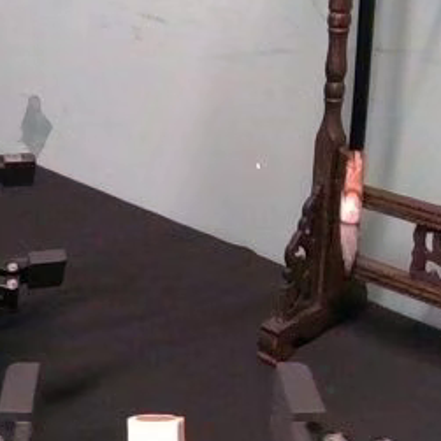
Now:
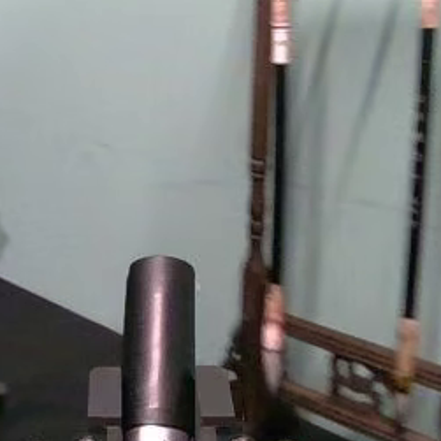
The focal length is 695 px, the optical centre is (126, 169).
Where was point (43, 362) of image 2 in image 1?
[93, 247]
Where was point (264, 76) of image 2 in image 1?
out of view
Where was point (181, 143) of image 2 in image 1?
[242, 9]
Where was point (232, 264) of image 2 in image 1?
[298, 140]
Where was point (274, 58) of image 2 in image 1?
out of view
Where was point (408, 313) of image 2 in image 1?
out of view
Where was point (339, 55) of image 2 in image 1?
out of view
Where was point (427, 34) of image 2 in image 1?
out of view
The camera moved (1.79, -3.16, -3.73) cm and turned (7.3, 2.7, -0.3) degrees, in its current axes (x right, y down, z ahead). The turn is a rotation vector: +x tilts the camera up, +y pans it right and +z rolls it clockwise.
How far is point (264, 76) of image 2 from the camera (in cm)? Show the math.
Match in image 1: out of view, so can't triangulate
Depth ≈ 41.6 cm
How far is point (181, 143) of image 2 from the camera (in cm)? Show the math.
Match in image 1: (242, 9)
Lens distortion: small
With the camera's turn undone = (242, 9) rotated by (-7.3, -2.7, 0.3) degrees = (207, 101)
Shift in y = 101 − 143 = -42 px
Pixels from centre = 101 − 169 = -68 px
Depth = (focal length × move down − pixels from centre × move ahead) / shift = (695 × (-3.16) − (-68) × (-3.73)) / (-42) = (-2196.2 − 253.64) / (-42) = -2449.84 / (-42) = 58.3 cm
